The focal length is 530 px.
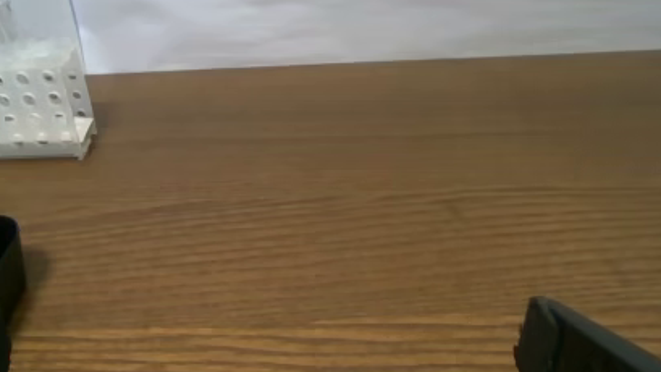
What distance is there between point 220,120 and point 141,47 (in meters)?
0.167

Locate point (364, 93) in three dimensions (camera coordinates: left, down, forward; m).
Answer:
(-0.034, -0.097, 0.561)

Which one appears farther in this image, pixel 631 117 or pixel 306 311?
pixel 631 117

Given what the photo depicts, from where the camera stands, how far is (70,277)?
1.086 feet

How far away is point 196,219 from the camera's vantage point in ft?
1.265

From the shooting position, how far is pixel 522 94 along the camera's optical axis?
1.842 ft

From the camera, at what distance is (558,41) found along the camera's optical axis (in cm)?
64.3

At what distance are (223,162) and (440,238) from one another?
189 millimetres

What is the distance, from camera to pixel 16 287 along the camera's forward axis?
0.304 metres

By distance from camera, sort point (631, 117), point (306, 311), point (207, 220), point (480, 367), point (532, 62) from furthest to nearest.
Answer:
point (532, 62), point (631, 117), point (207, 220), point (306, 311), point (480, 367)

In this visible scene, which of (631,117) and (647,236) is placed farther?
(631,117)

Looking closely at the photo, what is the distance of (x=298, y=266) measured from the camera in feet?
1.146

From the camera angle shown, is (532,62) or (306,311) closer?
(306,311)

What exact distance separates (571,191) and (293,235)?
21.6 centimetres

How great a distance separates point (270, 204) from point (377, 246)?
8.8cm

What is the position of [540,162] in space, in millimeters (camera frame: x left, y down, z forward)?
(-170, -20, 461)

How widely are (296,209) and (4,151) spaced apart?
270mm

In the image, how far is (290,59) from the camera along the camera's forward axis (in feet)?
2.023

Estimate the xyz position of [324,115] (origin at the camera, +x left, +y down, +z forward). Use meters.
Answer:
(0.008, -0.069, 0.519)

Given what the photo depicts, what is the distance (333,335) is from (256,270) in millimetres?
70

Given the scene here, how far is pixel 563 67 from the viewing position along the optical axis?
61.9 centimetres

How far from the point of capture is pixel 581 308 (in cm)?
33.3

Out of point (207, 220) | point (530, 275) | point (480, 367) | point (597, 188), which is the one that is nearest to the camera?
point (480, 367)
